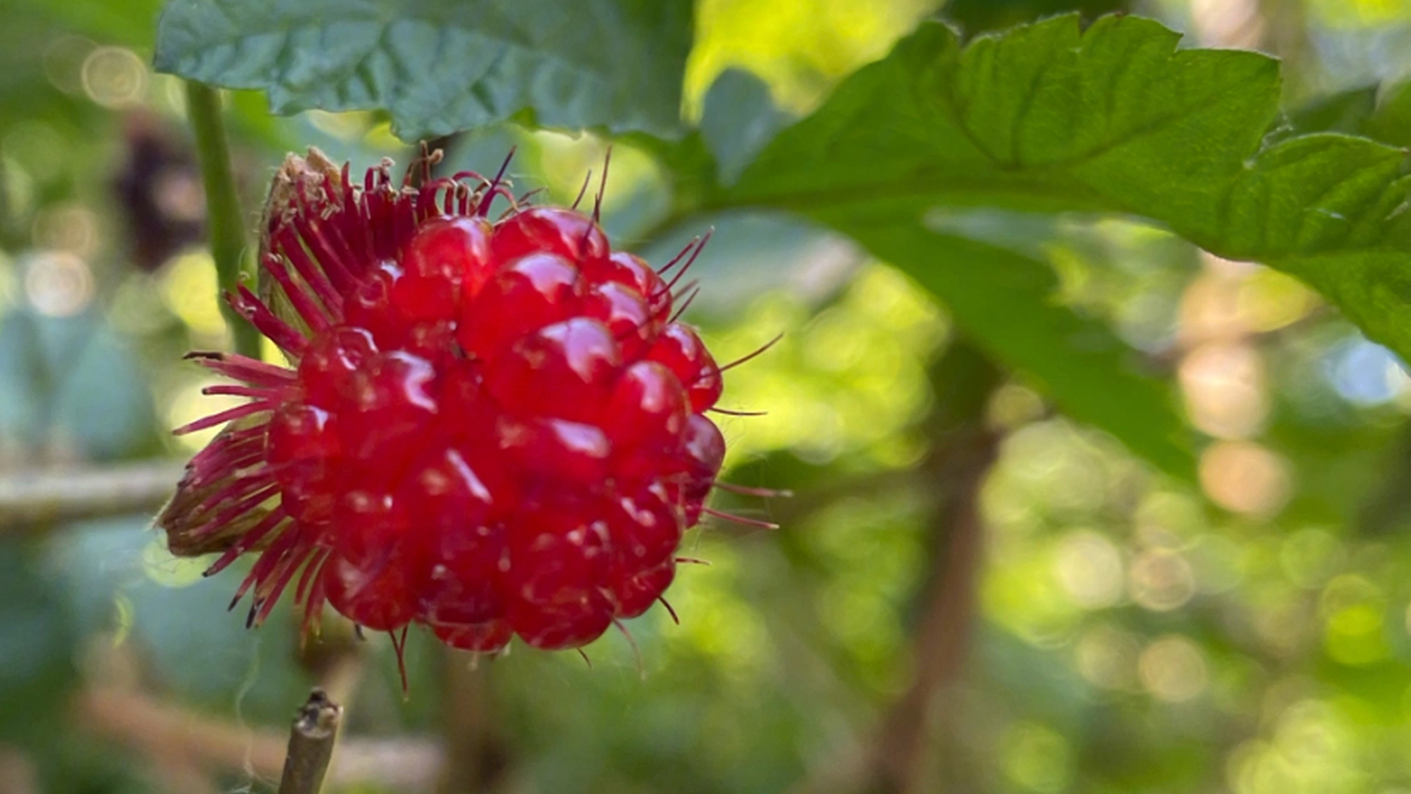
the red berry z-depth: 7.7 centimetres.
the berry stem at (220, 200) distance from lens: 9.0 centimetres.
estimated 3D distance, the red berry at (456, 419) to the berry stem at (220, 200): 2.0 centimetres.
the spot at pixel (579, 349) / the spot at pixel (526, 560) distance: 0.8 centimetres.
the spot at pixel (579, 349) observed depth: 7.7 centimetres.
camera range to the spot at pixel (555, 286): 7.8 centimetres.
